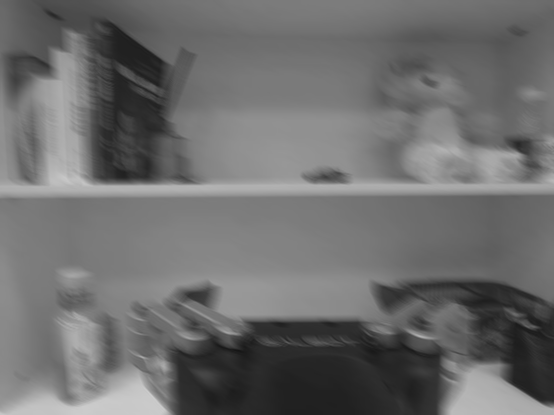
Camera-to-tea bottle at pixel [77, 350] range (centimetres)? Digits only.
53.2
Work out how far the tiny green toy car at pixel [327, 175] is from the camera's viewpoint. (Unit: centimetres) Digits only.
62.4
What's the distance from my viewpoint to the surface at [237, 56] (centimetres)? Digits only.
73.8
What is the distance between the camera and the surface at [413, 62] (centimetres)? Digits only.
70.2
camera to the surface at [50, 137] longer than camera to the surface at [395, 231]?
nope
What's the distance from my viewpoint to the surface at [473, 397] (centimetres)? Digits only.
54.7
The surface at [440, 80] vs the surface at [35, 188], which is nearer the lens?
surface at [35, 188]
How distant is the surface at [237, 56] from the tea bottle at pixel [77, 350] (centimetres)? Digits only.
63.6
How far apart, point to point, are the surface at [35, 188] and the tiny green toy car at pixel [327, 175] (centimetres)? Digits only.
47.3
